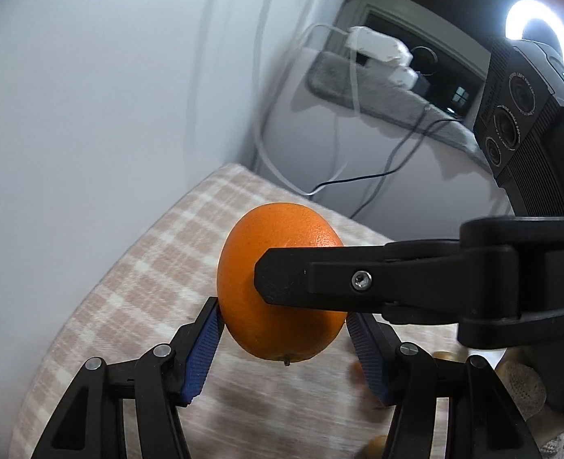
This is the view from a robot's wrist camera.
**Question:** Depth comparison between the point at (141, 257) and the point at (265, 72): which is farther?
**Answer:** the point at (265, 72)

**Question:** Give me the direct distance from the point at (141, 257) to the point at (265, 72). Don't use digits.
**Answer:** twelve inches

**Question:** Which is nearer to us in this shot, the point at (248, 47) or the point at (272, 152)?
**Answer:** the point at (248, 47)

